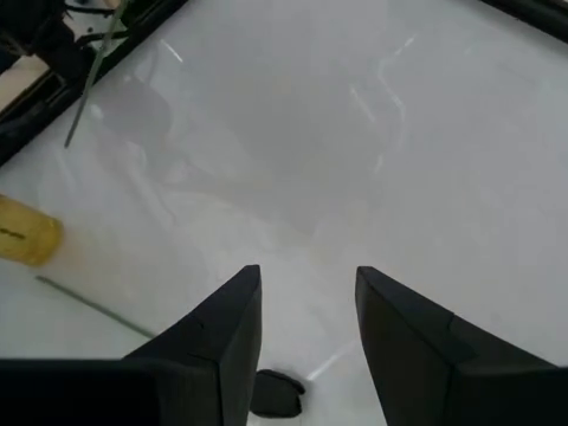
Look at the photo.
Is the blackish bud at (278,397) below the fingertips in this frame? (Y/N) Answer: Y.
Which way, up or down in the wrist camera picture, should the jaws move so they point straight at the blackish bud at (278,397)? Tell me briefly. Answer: Down, as the camera sees it.
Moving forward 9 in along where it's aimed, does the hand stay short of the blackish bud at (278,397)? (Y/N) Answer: N
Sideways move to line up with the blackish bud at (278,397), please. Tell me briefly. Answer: About 0.3 in to the left.
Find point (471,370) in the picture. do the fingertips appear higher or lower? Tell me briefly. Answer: The fingertips are higher in the picture.
